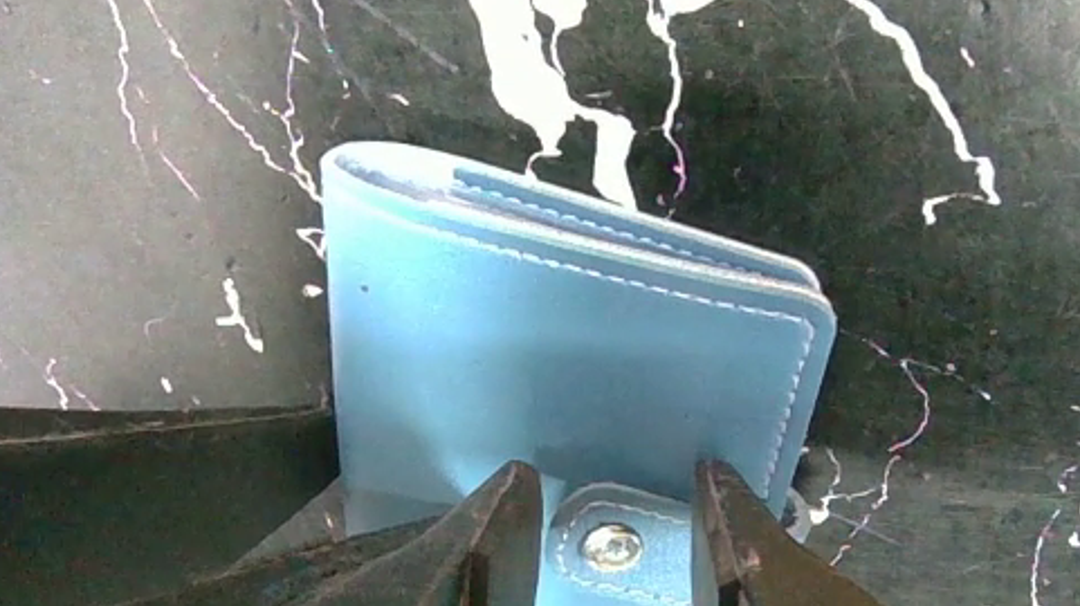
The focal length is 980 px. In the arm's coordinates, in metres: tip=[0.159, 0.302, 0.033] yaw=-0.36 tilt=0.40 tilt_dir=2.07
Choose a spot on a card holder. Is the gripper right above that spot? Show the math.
Card holder: pixel (562, 337)
Going straight down, the gripper lands at: (608, 484)
Gap right in the image ≈ -0.008 m
Gap up in the image ≈ 0.024 m
Image right, in the arm's axes = (cos(yaw), sin(yaw)) = (cos(-0.36), sin(-0.36)) = (0.936, -0.352)
Image up, in the arm's axes = (-sin(yaw), cos(yaw)) = (0.352, 0.936)
Move = gap right · image right + gap up · image up = -0.008 · (0.936, -0.352) + 0.024 · (0.352, 0.936) = (0.001, 0.025) m
Goal = tip + move = (0.159, 0.302) + (0.001, 0.025) = (0.160, 0.327) m
Length of the move = √(0.001² + 0.025²) = 0.025 m
Lined up (within 0.02 m)? 0.025 ≥ 0.02, so no
